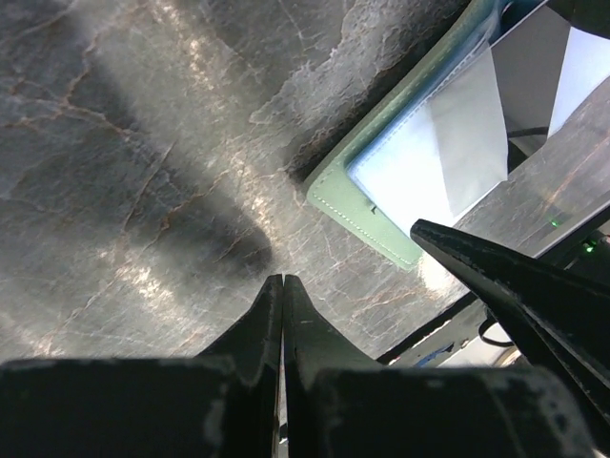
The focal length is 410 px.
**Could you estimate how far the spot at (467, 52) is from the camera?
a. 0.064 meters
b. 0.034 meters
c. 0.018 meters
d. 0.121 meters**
d. 0.121 meters

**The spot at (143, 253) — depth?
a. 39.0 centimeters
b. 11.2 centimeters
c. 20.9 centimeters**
b. 11.2 centimeters

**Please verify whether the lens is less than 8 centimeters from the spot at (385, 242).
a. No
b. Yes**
a. No

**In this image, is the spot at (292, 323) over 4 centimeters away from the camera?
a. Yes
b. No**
a. Yes

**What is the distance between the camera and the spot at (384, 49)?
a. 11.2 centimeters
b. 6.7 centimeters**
a. 11.2 centimeters

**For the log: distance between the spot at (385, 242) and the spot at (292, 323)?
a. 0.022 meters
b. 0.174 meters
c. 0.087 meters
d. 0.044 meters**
c. 0.087 meters

